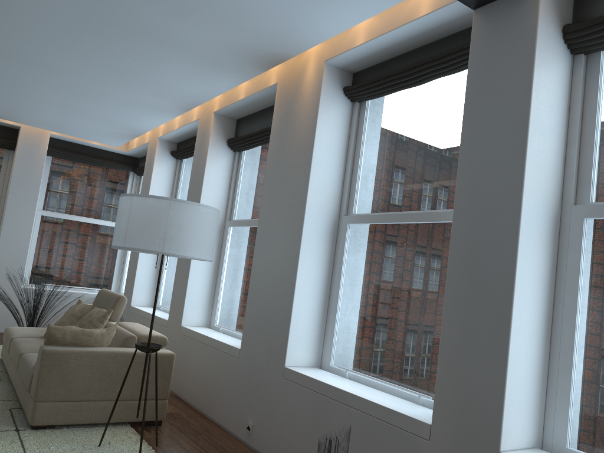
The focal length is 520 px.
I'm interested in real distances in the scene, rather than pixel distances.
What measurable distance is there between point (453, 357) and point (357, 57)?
2.32 metres

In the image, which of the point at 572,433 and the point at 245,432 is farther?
the point at 245,432

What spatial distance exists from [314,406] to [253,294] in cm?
120

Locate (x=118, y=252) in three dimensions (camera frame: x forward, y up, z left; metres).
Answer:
(8.74, -0.43, 3.07)

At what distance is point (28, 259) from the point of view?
799 centimetres

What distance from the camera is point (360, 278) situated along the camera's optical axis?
3778mm

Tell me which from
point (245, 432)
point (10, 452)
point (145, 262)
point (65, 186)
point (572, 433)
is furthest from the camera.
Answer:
point (65, 186)

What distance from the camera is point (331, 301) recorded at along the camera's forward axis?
158 inches

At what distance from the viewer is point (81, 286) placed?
842 cm

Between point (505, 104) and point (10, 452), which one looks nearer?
point (505, 104)

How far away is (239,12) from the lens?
3.44 meters

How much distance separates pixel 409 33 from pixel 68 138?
6.35 meters

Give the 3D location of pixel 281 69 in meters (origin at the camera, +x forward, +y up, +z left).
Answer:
(4.59, 1.37, 0.18)

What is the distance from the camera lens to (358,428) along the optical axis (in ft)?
10.1

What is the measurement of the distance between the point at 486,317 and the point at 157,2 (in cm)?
282

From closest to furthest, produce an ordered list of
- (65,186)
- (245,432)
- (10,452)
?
(10,452) → (245,432) → (65,186)

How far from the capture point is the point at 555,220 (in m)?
2.58

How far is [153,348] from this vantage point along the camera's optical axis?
3.55 meters

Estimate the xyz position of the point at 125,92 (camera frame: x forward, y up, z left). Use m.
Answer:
(5.45, 1.39, 1.84)

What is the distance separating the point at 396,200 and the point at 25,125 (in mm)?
6370

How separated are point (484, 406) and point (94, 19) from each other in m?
3.62

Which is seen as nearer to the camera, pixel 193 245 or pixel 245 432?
pixel 193 245

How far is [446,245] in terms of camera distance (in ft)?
10.4
